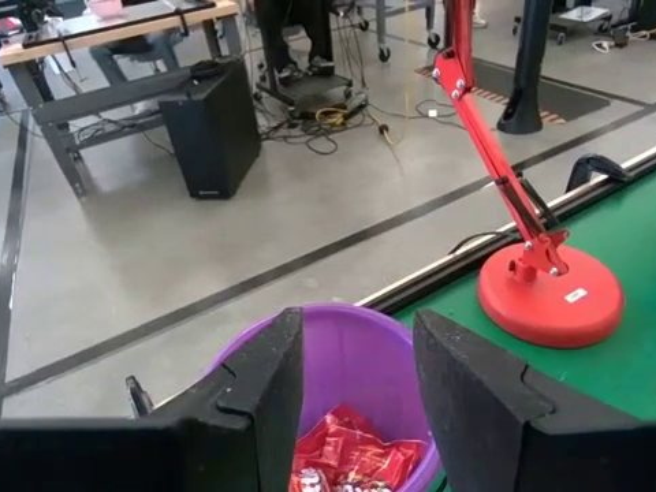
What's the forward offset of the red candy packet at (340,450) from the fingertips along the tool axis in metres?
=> 0.167 metres
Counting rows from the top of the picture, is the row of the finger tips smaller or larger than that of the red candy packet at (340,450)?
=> smaller
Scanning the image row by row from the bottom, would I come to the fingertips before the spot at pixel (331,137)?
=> yes
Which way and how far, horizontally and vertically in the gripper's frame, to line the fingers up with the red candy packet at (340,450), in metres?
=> right: 0.005 metres, down: 0.203 metres
